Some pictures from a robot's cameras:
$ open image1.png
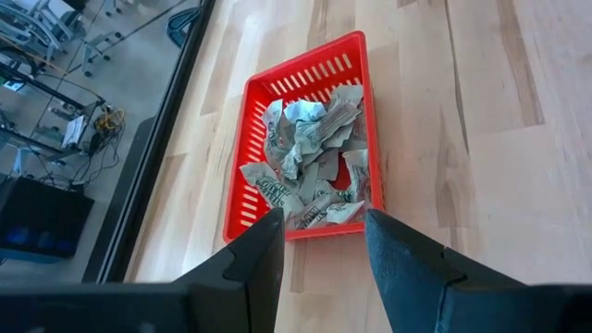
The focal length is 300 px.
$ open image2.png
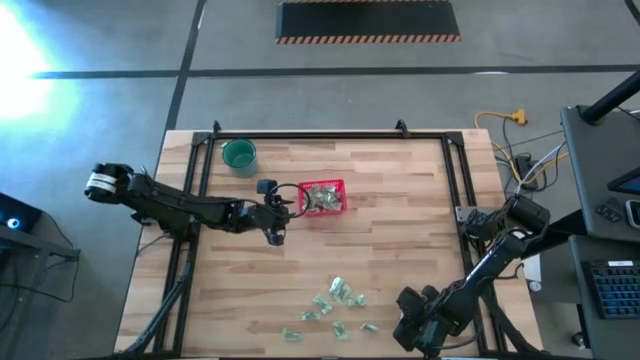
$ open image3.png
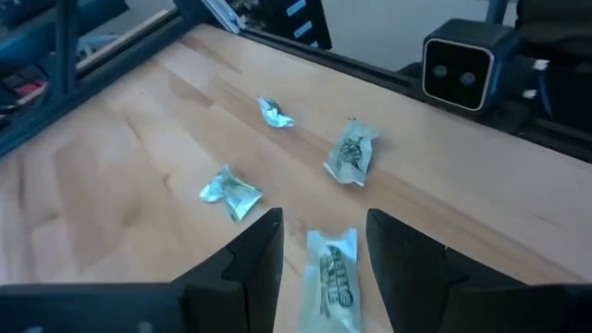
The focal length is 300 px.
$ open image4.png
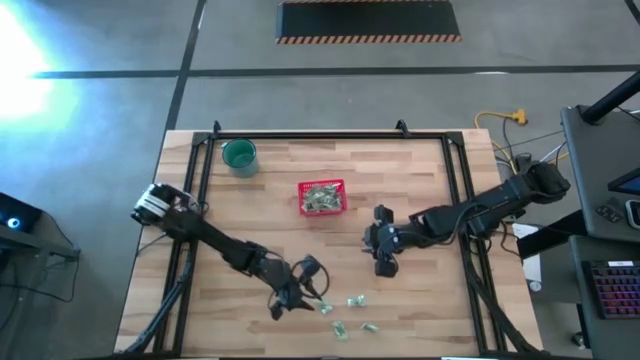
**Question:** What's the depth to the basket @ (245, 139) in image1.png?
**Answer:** 0.248 m

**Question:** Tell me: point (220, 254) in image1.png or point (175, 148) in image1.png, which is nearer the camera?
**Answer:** point (220, 254) in image1.png

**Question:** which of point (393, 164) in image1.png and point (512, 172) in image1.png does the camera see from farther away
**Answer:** point (393, 164) in image1.png

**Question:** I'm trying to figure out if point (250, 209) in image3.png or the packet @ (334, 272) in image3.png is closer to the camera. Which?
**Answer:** the packet @ (334, 272) in image3.png

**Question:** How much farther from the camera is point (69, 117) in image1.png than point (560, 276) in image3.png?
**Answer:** 2.891 m

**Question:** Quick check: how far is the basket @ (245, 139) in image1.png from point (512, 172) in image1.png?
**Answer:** 0.189 m

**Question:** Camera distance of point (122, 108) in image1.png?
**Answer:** 2.736 m

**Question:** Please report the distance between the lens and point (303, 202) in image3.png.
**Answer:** 0.201 m

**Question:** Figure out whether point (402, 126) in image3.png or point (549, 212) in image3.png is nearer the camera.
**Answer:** point (549, 212) in image3.png

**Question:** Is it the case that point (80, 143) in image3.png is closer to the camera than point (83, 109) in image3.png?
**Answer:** yes

